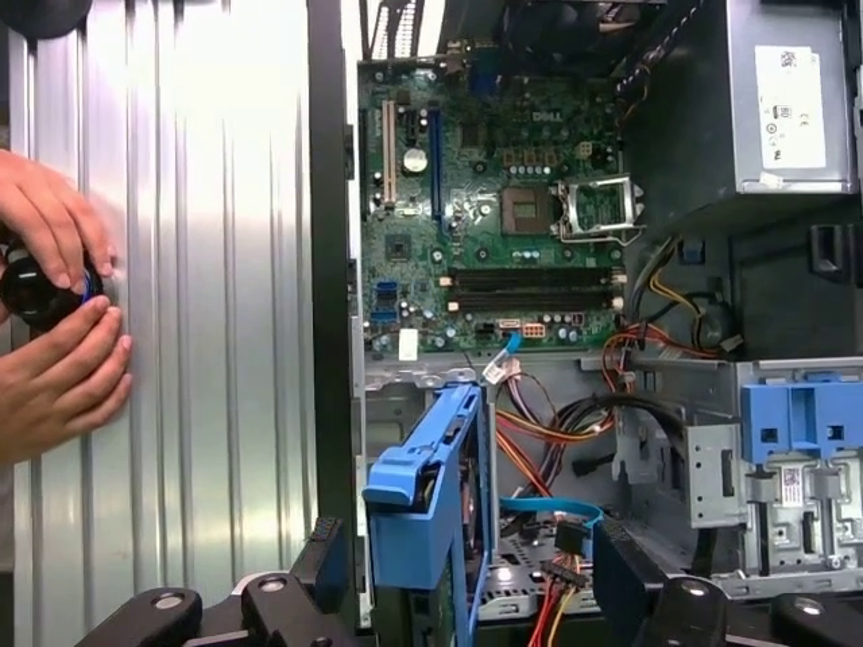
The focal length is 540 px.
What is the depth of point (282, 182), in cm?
46.1
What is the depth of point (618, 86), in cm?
47.2
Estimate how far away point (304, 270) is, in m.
0.460
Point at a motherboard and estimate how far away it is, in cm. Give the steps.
Position in the image: (475, 154)
Edges: (488, 49), (494, 348)
Size in pixels = √((494 - 488)² + (348 - 49)²) = 299 px
True size ≈ 24.6 cm
Depth = focal length × true size / size in pixels = 540 × 24.6 / 299 = 44.4 cm
